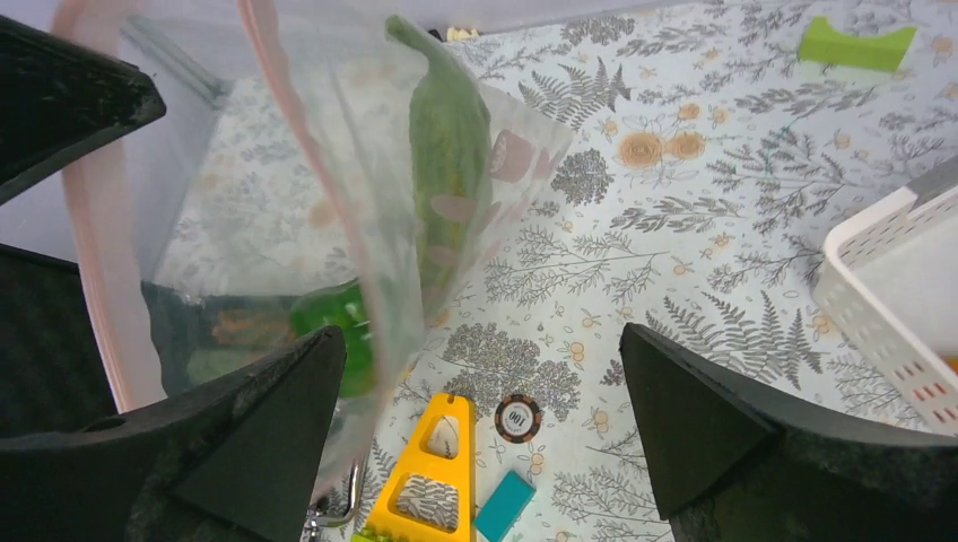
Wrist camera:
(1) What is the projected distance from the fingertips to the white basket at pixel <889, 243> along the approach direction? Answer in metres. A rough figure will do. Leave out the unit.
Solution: 0.16
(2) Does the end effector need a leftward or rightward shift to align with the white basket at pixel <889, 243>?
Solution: right
